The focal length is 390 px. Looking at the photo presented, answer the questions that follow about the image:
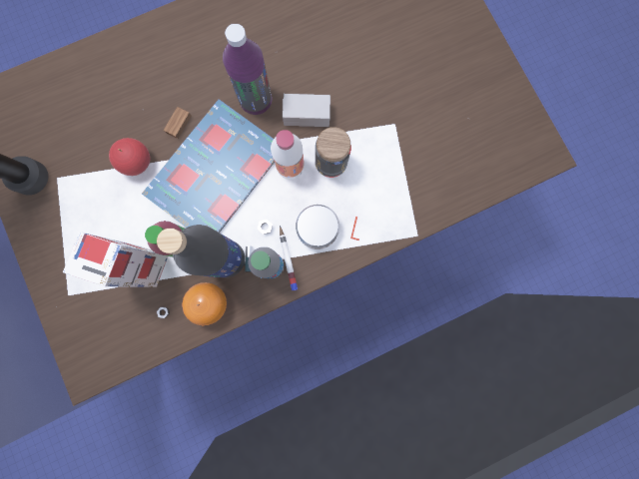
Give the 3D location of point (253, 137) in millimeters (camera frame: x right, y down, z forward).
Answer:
(-133, -206, 781)

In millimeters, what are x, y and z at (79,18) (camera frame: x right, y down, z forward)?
(-916, -844, 1483)

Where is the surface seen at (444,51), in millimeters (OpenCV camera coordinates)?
(266, -400, 826)

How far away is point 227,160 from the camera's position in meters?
0.77

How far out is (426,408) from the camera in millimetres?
770

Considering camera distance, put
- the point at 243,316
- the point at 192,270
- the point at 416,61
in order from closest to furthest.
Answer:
the point at 192,270 → the point at 243,316 → the point at 416,61

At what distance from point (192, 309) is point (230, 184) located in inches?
9.95

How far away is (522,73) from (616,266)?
3.181 ft

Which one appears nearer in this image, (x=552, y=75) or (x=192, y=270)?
(x=192, y=270)

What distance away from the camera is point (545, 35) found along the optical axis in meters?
1.50

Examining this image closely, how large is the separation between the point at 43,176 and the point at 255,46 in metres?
0.49

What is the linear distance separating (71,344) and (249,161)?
489mm

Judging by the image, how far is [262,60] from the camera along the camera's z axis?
25.93 inches

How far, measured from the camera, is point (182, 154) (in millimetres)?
775

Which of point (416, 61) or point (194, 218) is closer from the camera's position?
point (194, 218)

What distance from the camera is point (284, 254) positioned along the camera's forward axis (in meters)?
0.76

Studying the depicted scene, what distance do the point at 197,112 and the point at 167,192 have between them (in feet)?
0.59

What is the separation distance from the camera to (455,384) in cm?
81.7

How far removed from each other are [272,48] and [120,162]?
38.7cm

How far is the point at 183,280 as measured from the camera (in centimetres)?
75.9

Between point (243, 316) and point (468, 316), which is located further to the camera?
point (468, 316)

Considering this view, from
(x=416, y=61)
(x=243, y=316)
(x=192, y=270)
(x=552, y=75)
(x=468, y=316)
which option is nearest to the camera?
(x=192, y=270)

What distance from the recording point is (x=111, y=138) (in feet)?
2.60
